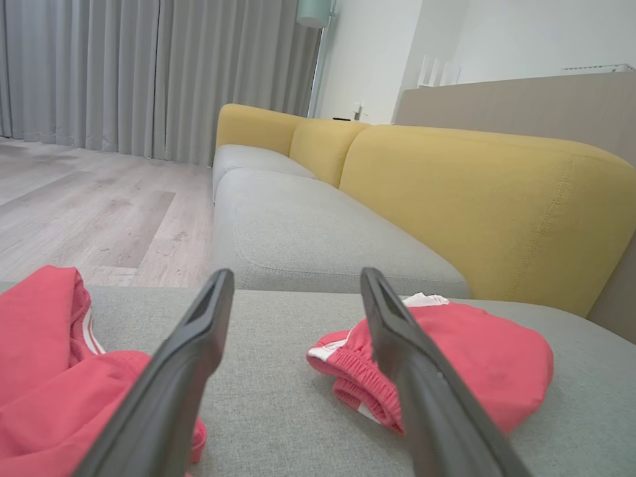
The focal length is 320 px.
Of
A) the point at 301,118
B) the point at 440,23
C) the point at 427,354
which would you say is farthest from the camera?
the point at 301,118

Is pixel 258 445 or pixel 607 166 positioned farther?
pixel 607 166

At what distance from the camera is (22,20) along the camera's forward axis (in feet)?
8.38

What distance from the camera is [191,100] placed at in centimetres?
317.4

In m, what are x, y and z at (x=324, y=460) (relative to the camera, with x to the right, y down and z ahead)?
(0.005, 0.148, 0.207)

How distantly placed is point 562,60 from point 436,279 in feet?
3.85

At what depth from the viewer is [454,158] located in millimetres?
953

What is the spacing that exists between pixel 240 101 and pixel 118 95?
115.3 cm

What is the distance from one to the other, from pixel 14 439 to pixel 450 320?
0.38m

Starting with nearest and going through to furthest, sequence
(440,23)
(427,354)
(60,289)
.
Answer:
(427,354) < (60,289) < (440,23)

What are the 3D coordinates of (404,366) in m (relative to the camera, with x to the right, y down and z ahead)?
(0.021, 0.031, 0.079)

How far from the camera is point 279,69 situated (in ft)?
10.91

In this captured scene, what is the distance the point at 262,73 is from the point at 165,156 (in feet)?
4.26

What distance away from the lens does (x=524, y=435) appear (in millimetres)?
274

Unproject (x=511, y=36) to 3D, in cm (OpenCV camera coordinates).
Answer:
(87.4, -91.5, 151.9)

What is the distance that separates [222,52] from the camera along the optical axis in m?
3.12

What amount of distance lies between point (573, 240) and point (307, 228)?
566 millimetres

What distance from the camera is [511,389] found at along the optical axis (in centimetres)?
27.2

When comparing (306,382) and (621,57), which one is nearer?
(306,382)

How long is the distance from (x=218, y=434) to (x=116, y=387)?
74 mm

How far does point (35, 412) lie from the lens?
0.480 ft

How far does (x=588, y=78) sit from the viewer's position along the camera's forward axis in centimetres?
93.3
